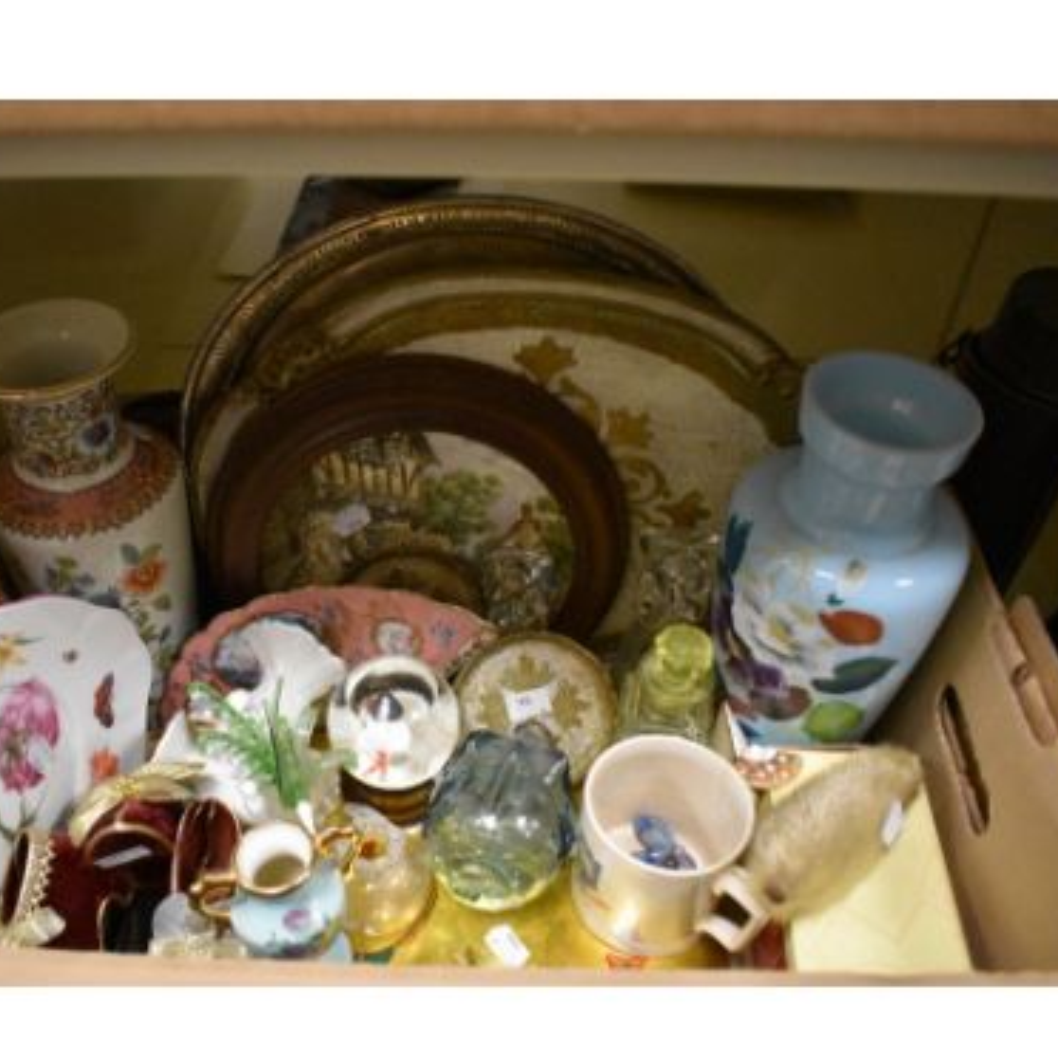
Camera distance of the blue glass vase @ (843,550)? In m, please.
Around 0.616 meters

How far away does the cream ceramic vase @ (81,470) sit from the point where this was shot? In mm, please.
Around 687 millimeters

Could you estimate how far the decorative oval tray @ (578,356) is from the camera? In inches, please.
Around 27.8 inches

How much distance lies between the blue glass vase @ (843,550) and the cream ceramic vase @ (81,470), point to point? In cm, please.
Around 39.9 centimeters

